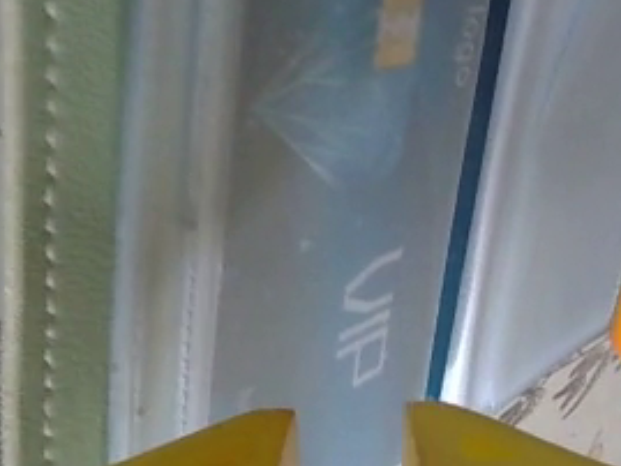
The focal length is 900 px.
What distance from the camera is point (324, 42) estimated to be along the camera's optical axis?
10.2cm

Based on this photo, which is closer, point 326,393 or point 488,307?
point 326,393

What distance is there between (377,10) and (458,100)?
0.026 meters

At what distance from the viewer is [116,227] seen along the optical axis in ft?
0.306

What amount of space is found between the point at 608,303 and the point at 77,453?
0.140m

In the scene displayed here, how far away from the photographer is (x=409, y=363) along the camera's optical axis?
0.474 feet

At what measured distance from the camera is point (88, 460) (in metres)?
0.105

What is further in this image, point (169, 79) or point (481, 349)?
point (481, 349)

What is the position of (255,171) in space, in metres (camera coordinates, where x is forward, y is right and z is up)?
(0.101, -0.006, 0.007)

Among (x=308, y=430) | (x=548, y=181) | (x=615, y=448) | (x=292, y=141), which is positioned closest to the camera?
(x=292, y=141)

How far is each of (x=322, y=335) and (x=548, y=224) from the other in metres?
0.063

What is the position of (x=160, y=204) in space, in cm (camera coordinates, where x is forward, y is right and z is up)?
(9.4, -1.6, 0.3)

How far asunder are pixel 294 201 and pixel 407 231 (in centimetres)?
2.7

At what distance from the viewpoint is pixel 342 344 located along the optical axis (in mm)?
127

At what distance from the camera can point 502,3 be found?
12.7 centimetres

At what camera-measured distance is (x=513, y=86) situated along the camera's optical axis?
0.453 feet

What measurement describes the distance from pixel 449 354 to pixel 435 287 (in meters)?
0.019

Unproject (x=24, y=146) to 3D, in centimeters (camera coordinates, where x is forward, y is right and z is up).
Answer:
(8.7, -2.7, 0.8)

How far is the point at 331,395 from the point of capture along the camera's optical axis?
0.130 metres

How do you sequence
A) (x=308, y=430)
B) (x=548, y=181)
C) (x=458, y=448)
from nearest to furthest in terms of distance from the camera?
(x=458, y=448), (x=308, y=430), (x=548, y=181)

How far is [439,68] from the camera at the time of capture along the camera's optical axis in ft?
0.395

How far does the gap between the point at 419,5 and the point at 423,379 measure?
6.5 centimetres

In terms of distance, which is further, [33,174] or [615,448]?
[615,448]
